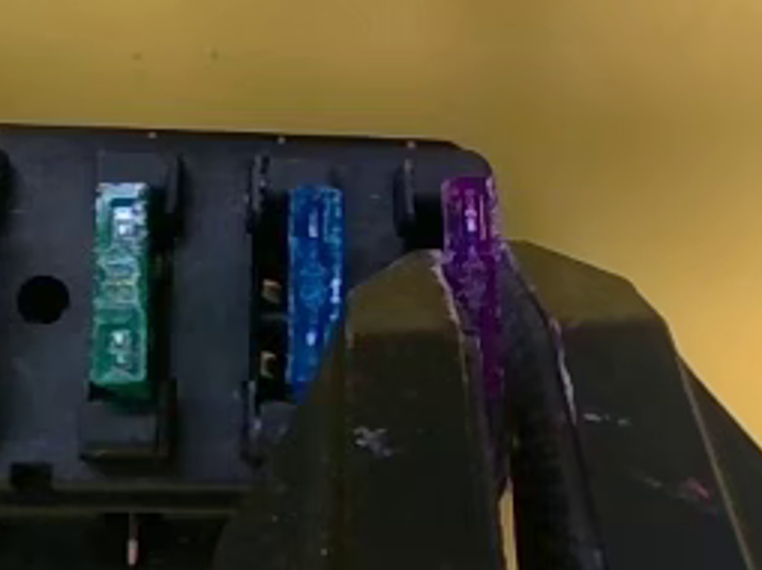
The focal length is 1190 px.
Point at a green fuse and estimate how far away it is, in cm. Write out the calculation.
Position in the image: (118, 337)
Endpoints: (121, 184), (121, 397)
Apparent span = 397 - 184 = 213 px
True span ≈ 1.9 cm
Distance = focal length * true span / apparent span = 1190 * 1.9 / 213 = 10.6 cm
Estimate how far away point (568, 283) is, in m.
0.090
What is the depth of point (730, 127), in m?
0.151
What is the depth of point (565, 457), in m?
0.069
